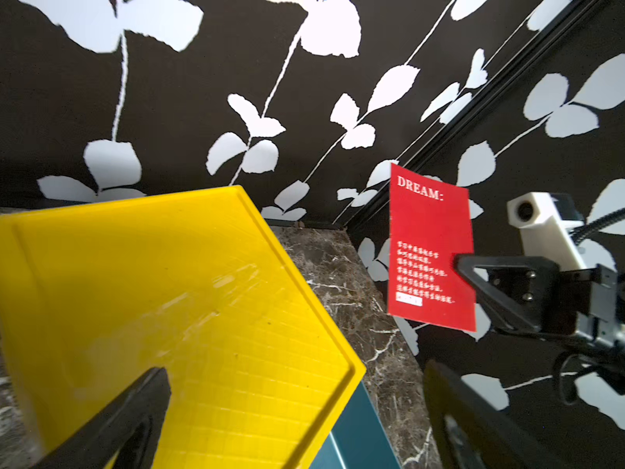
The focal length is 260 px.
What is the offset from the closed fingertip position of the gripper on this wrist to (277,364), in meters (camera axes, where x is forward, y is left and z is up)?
(0.087, 0.017, -0.036)

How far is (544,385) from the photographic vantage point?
0.565 m

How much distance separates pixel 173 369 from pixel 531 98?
2.532 ft

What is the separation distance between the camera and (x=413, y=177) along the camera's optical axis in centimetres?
26.4

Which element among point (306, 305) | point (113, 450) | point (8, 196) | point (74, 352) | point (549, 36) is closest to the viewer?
point (113, 450)

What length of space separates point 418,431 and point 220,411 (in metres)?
0.533

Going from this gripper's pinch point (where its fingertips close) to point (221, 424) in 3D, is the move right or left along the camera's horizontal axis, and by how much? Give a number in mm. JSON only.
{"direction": "left", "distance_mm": 43}

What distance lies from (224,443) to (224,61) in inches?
15.10

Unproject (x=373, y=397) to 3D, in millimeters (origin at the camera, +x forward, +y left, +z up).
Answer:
(514, -112, -287)

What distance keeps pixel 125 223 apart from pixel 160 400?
0.126 meters

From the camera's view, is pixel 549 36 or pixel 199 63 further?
pixel 549 36

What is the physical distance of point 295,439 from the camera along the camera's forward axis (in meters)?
0.164

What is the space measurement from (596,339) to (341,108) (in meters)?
0.428

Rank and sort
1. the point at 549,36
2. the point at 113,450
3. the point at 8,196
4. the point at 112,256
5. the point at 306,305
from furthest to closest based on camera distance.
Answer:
the point at 549,36 → the point at 8,196 → the point at 306,305 → the point at 112,256 → the point at 113,450

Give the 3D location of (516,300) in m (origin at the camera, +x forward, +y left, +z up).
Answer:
(0.247, -0.178, -0.054)

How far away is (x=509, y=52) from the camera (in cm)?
56.3

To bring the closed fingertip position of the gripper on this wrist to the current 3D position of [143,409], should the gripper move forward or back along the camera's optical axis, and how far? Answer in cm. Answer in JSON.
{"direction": "back", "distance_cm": 1.8}

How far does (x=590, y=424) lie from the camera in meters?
0.527

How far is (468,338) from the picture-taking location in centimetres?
65.5

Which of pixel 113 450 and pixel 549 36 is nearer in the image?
pixel 113 450

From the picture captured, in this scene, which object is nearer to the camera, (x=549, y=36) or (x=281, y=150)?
(x=281, y=150)

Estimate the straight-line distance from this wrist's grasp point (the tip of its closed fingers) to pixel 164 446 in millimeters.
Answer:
83

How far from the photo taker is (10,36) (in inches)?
9.08

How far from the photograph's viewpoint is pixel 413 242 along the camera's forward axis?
0.248 m

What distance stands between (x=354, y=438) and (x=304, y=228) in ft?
1.640

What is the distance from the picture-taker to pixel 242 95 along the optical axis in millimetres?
384

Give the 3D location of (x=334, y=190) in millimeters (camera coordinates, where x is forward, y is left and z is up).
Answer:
(689, -54, 109)
